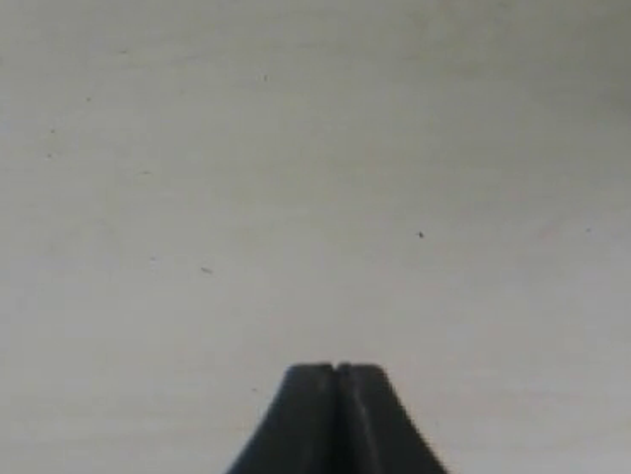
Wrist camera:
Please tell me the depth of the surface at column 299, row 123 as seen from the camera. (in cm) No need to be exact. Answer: Around 24 centimetres.
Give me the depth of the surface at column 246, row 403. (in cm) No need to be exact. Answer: Somewhere near 27 centimetres.
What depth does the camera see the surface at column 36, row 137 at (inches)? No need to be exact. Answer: 10 inches, roughly.
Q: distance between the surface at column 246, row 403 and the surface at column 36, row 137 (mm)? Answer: I'd say 106 millimetres.
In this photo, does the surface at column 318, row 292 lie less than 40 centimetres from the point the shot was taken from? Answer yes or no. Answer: Yes
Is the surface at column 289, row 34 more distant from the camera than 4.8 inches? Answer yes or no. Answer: Yes
